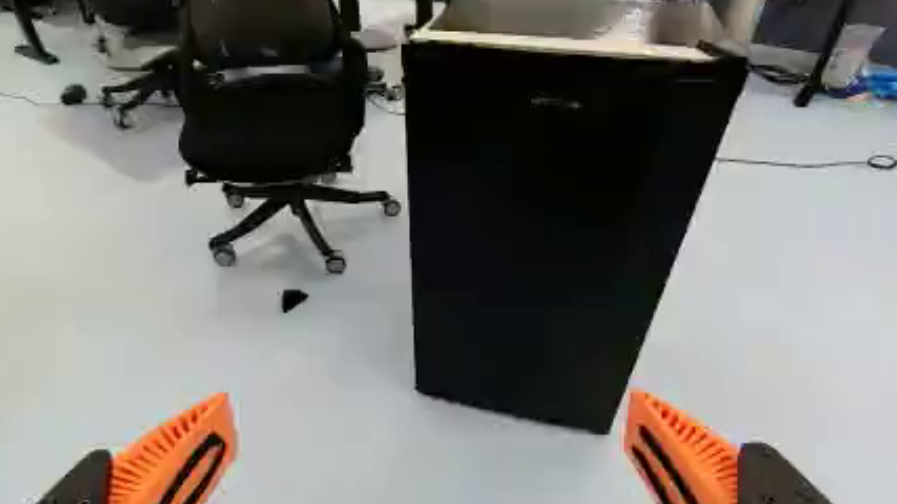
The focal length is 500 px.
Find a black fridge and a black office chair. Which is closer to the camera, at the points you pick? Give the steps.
Black fridge: at (545, 242), depth: about 84.6 cm
Black office chair: at (257, 68), depth: about 144.7 cm
Compare the depths: 84.6 < 144.7
Closer to the camera: black fridge
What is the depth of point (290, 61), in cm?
142.1
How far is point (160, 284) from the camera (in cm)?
153.6
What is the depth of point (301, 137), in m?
1.277
